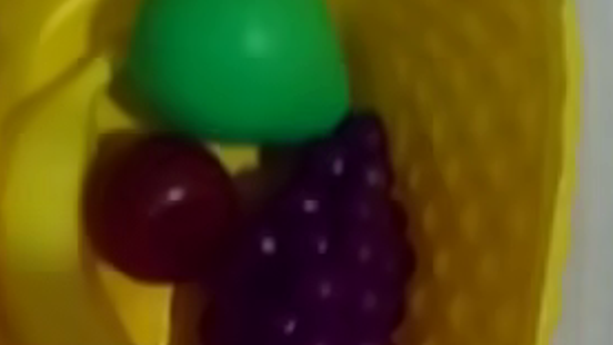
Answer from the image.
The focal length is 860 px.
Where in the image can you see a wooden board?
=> no wooden board in view
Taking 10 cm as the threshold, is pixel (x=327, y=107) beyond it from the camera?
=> yes
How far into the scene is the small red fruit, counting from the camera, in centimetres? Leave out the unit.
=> 28.9
